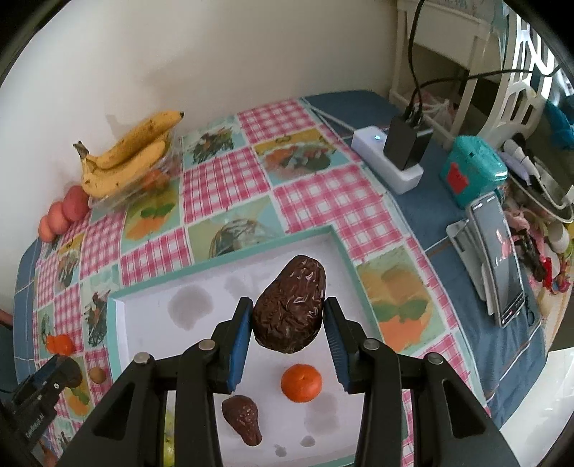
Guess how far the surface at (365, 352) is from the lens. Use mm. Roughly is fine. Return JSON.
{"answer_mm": 71}
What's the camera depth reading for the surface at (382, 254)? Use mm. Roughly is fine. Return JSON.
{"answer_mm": 230}
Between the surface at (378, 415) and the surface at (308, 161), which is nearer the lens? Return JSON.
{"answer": "surface at (378, 415)"}
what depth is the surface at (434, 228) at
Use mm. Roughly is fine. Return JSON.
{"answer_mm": 235}
